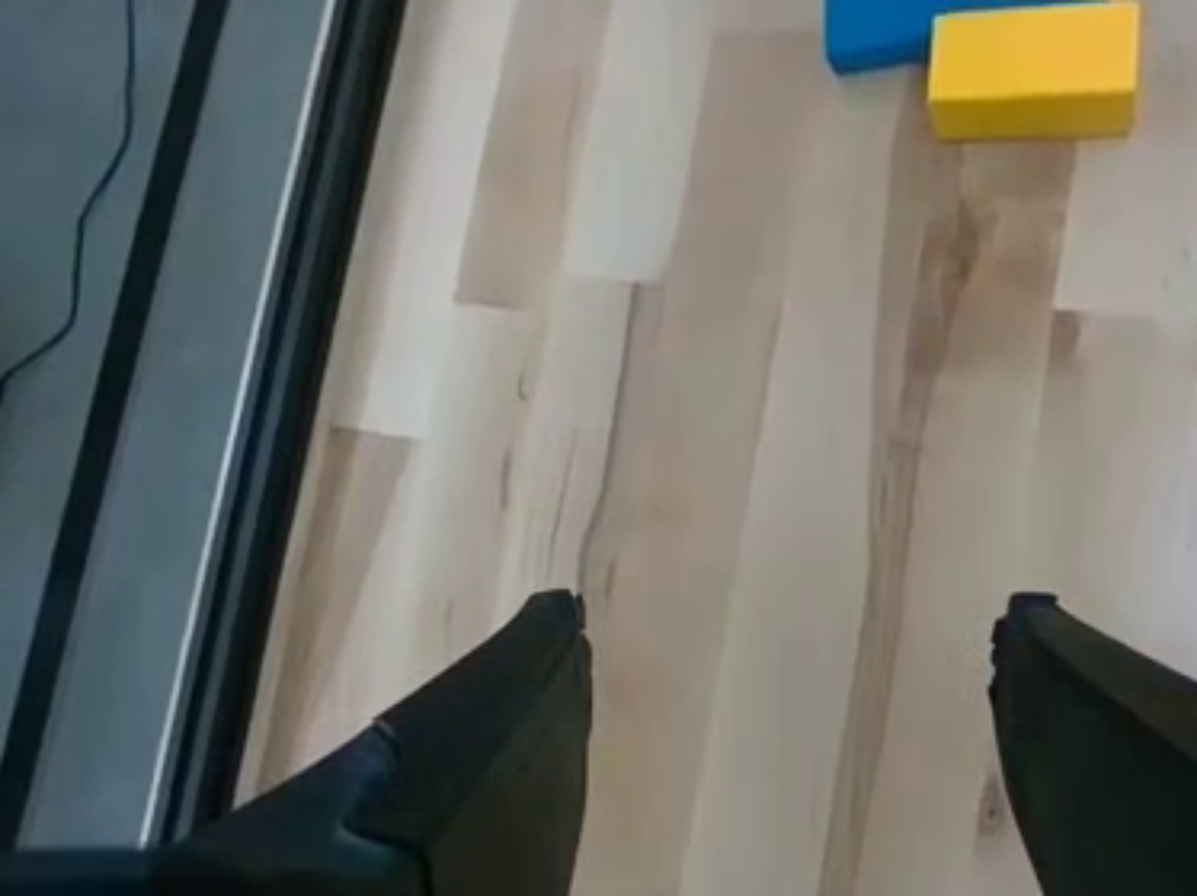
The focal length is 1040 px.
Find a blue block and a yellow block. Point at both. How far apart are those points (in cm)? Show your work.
Blue block: at (888, 1), depth ~ 34.4 cm
Yellow block: at (1035, 65), depth ~ 31.0 cm
Offset in the image plane ~ 5.1 cm
Depth offset = 34.4 - 31.0 = 3.4 cm
Straight-line distance = sqrt(offset in the image plane**2 + depth offset**2) = sqrt(5.1**2 + 3.4**2) = 6.1 cm
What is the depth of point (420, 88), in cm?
42.1
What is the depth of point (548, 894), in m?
0.087
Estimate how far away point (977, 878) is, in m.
0.308
